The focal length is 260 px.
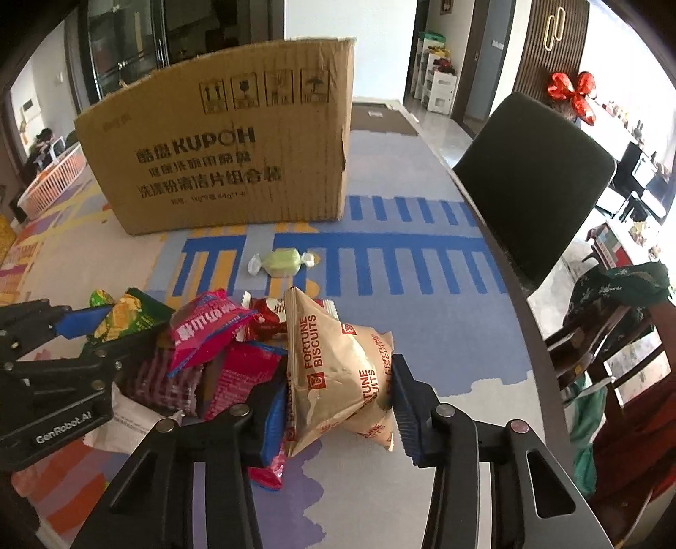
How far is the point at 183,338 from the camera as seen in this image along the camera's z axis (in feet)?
0.376

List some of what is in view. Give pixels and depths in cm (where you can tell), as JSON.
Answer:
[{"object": "pink basket", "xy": [55, 178]}, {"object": "pale green wrapped candy", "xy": [281, 262], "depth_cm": 18.1}, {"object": "black chair", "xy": [532, 178], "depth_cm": 42.4}]

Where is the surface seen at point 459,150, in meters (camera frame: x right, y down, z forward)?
(1.095, -1.313, 1.995)

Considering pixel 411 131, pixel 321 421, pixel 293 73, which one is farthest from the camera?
pixel 411 131

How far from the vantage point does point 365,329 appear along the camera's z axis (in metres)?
0.110

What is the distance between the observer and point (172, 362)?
4.22 inches

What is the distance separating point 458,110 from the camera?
8.183ft

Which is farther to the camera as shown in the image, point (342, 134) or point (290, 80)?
point (342, 134)

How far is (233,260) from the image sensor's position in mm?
194

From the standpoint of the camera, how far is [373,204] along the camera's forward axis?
238mm

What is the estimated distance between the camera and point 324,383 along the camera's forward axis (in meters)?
0.089

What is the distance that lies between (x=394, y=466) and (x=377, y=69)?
1.419 metres

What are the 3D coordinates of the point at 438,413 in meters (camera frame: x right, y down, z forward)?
(0.029, 0.037, 0.068)

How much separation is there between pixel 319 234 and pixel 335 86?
0.394ft

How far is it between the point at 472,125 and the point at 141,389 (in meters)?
3.605

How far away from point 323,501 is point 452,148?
2592mm

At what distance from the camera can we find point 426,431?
65 millimetres

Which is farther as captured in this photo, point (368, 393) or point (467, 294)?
point (467, 294)
